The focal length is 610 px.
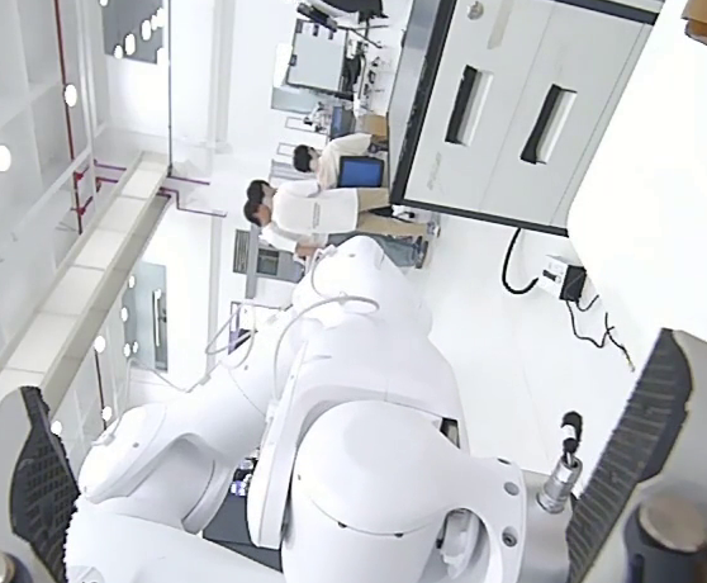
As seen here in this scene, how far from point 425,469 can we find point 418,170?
0.808 metres

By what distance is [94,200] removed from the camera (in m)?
7.107

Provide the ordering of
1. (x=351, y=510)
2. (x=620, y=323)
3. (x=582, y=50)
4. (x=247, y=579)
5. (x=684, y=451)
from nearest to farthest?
1. (x=684, y=451)
2. (x=351, y=510)
3. (x=247, y=579)
4. (x=620, y=323)
5. (x=582, y=50)

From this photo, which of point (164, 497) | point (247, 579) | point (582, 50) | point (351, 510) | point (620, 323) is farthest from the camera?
point (582, 50)

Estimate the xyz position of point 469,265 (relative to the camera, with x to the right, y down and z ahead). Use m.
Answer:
(0.636, -0.148, 3.562)

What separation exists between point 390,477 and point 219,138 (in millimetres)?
7310

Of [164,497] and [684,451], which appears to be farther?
[164,497]

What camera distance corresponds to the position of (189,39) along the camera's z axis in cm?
679.3

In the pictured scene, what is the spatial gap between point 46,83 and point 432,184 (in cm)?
662.6

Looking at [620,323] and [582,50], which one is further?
[582,50]

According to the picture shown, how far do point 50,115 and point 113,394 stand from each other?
3026mm

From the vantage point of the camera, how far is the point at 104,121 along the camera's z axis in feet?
23.893

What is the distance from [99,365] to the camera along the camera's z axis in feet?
21.396

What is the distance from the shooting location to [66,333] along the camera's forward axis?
249.25 inches

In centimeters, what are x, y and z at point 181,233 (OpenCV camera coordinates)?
(-193.7, -61.9, 679.8)

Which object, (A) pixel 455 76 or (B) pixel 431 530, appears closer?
(B) pixel 431 530

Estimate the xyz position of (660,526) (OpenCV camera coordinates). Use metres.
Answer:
(0.038, 0.029, 0.071)

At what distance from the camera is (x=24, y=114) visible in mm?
6207

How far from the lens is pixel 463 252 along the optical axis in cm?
371.2

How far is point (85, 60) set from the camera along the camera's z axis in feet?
22.156

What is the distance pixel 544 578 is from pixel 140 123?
774.7 centimetres

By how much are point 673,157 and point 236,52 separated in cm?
668.1

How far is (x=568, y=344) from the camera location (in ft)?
7.786
